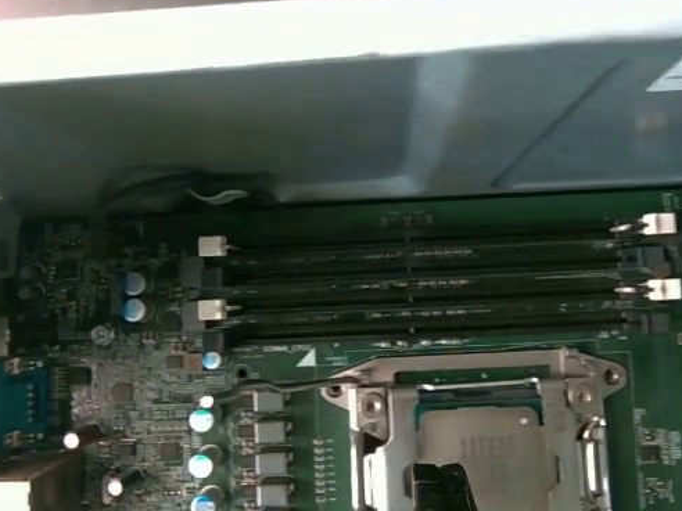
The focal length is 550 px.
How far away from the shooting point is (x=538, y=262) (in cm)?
18.4

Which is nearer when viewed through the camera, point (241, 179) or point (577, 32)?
point (577, 32)

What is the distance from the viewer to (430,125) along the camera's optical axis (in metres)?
0.115

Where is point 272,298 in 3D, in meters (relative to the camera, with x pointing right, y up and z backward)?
(-0.023, -0.015, -0.192)

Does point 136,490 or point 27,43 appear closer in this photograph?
point 27,43

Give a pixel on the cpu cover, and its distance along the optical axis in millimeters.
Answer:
(478, 377), 185 millimeters

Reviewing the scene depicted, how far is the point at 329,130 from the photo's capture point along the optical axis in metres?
0.125

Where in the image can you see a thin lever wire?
(329, 381)

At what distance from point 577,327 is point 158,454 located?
150 mm

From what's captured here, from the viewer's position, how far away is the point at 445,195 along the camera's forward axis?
18.8cm

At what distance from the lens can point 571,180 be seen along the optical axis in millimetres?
173

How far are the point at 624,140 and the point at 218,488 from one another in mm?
167

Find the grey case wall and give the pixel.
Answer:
(343,110)

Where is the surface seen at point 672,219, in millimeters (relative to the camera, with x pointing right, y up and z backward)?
(104, 11, -166)

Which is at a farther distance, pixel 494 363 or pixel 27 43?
pixel 494 363

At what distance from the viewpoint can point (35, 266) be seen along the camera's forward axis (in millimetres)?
202

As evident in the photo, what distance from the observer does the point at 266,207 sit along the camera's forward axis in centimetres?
19.7

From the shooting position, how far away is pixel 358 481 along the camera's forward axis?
181 mm

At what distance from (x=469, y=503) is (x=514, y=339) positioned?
0.073 meters

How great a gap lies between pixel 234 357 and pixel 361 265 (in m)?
0.054
